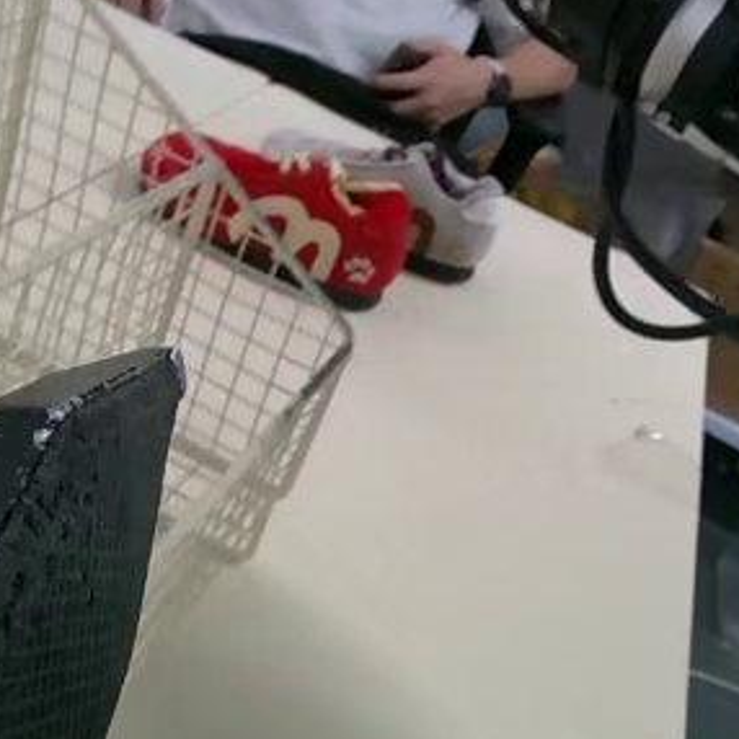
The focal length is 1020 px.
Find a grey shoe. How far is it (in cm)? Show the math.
Location: (456, 210)
Edge pixels: (289, 129), (489, 247)
Size in pixels = √((489 - 289)² + (247 - 129)²) = 232 px
True size ≈ 15.0 cm
Depth = focal length · true size / size in pixels = 1020 · 15.0 / 232 = 65.9 cm
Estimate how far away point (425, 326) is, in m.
0.598
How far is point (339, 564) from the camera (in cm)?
41.2
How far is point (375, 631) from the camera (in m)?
0.391
